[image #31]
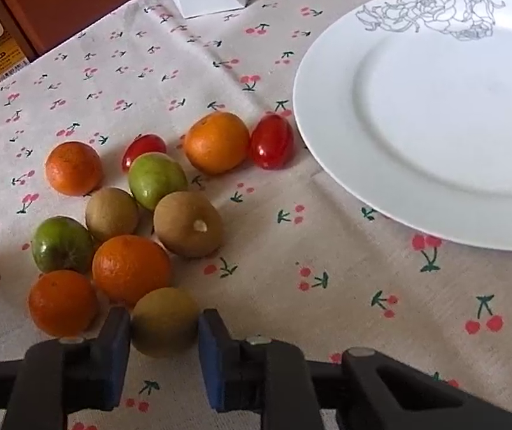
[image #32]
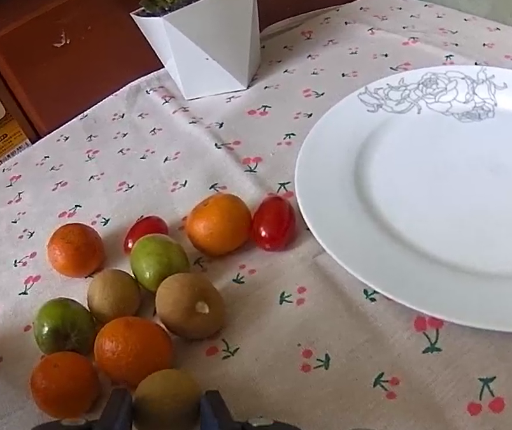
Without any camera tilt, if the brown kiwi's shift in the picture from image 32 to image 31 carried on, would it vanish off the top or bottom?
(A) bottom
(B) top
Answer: B
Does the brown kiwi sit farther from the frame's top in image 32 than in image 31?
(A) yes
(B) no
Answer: A
